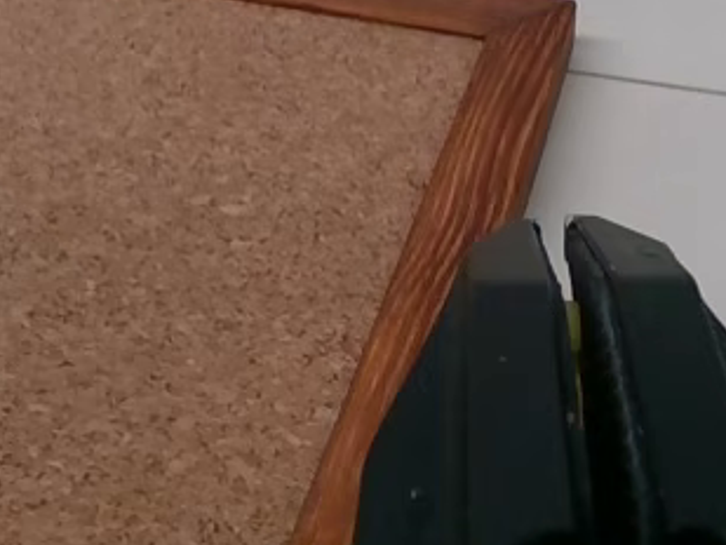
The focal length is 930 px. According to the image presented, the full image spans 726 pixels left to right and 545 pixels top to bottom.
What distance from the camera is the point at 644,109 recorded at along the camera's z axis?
0.213 metres

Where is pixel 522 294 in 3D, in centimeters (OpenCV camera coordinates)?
(1.3, 0.2, 7.8)

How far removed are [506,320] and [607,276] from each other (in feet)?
0.038

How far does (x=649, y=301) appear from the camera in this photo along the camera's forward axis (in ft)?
0.253

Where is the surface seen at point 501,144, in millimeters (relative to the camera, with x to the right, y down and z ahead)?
(28, -26, 188)

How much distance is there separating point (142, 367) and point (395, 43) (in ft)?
0.306

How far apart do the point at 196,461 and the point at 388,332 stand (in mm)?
38

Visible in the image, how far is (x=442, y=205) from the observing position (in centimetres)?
17.9

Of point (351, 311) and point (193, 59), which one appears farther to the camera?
point (193, 59)

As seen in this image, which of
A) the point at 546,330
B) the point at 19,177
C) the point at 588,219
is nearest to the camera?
the point at 546,330

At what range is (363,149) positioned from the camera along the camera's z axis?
0.193 meters

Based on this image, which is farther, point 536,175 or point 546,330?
point 536,175

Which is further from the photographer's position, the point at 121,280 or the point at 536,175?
the point at 536,175

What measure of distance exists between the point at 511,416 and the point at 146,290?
0.398 ft

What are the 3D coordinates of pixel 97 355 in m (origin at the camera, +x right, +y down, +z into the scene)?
(-0.046, 0.014, 0.169)

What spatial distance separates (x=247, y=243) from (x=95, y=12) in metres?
0.085

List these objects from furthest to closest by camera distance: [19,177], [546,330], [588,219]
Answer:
[19,177] > [588,219] > [546,330]

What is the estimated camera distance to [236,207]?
187mm

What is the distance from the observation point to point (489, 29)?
0.684 ft

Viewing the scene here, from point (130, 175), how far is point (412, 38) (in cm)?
7.0

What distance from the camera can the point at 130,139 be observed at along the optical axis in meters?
0.199

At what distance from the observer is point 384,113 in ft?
0.651

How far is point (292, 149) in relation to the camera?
0.194 m
